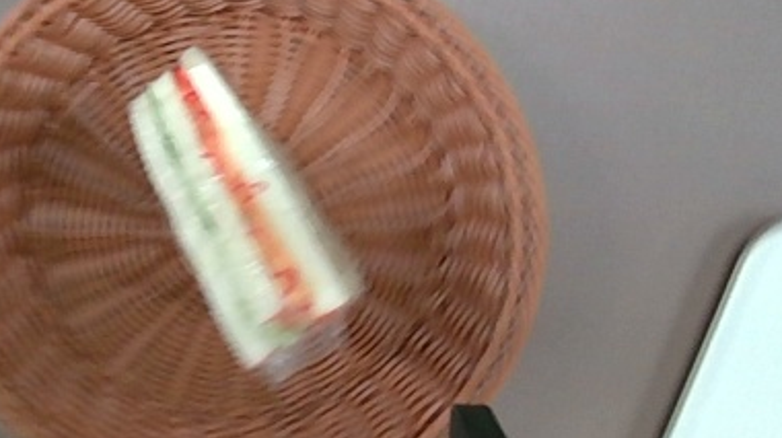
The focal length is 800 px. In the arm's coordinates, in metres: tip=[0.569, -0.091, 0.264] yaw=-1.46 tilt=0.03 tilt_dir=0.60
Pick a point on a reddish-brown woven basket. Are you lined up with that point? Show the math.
Reddish-brown woven basket: at (79, 330)
Spot straight below the gripper: (252, 239)
Offset right in the image ≈ -0.099 m
Offset up in the image ≈ -0.074 m
Image right, in the arm's axes = (cos(yaw), sin(yaw)) = (cos(-1.46), sin(-1.46)) = (0.111, -0.994)
Image up, in the arm's axes = (-sin(yaw), cos(yaw)) = (0.994, 0.111)
Move = offset right × image right + offset up × image up = -0.099 × (0.111, -0.994) + (-0.074) × (0.994, 0.111) = (-0.085, 0.090) m
Goal = tip + move = (0.569, -0.091) + (-0.085, 0.090) = (0.484, -0.001) m
Length of the move = √((-0.085)² + 0.090²) = 0.124 m
Lined up (within 0.02 m)? 0.124 ≥ 0.02, so no
